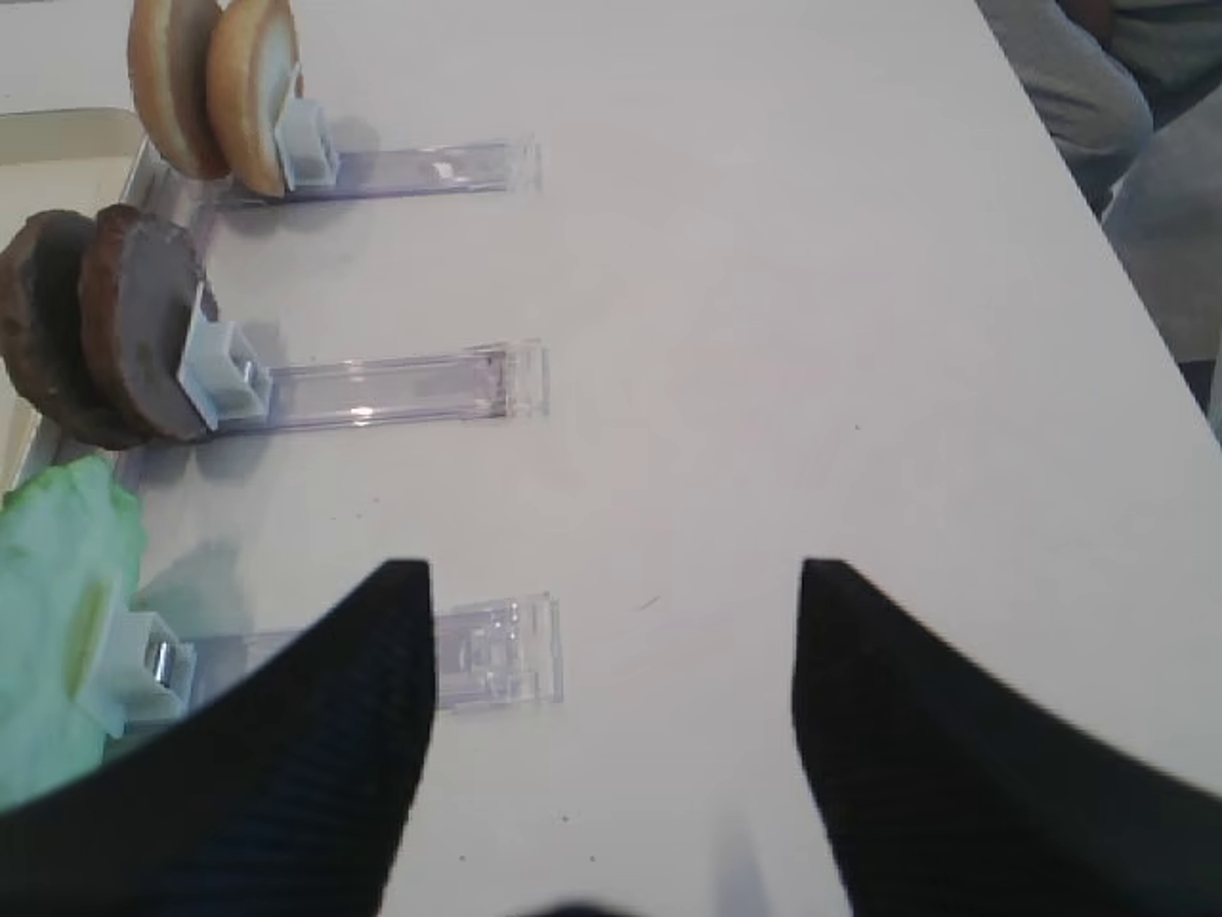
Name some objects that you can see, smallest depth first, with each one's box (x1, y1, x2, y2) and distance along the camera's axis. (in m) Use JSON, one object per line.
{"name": "green toy lettuce", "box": [0, 457, 147, 810], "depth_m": 0.280}
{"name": "white plastic block", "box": [74, 577, 197, 737], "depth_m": 0.295}
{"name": "brown toy patty", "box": [0, 210, 145, 449], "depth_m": 0.325}
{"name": "clear plastic rail", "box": [189, 594, 563, 711], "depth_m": 0.334}
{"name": "brown toy patty", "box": [80, 204, 218, 441], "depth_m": 0.339}
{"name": "white plastic block", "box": [178, 285, 273, 430], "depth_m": 0.372}
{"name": "clear plastic rail", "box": [218, 340, 548, 436], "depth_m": 0.409}
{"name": "white plastic block", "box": [273, 63, 340, 191], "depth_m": 0.469}
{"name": "clear plastic rail", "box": [124, 138, 542, 250], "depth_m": 0.496}
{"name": "beige tray", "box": [0, 109, 143, 493], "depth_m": 0.514}

